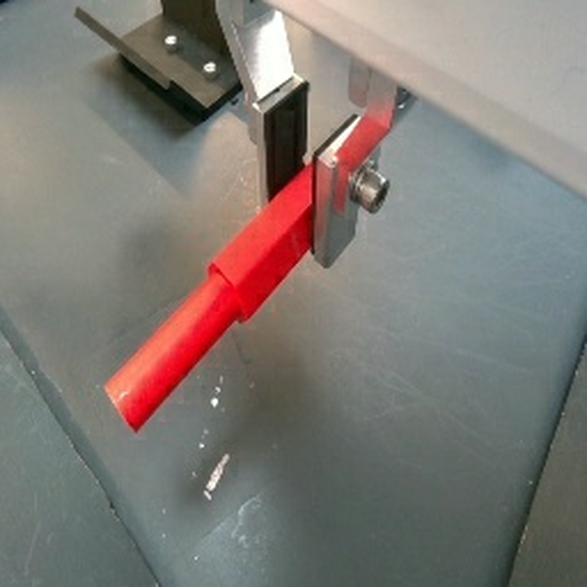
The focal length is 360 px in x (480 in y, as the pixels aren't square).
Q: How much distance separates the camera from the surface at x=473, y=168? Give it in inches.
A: Around 10.3 inches.
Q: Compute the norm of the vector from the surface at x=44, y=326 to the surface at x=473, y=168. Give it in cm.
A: Around 29.4 centimeters.
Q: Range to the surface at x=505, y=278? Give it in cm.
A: Around 21.9 centimeters.
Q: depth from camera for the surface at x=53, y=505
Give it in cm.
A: Around 14.6 centimeters.
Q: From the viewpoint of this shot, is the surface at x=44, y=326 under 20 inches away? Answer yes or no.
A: Yes.
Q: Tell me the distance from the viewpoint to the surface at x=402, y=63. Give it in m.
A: Around 0.070 meters.
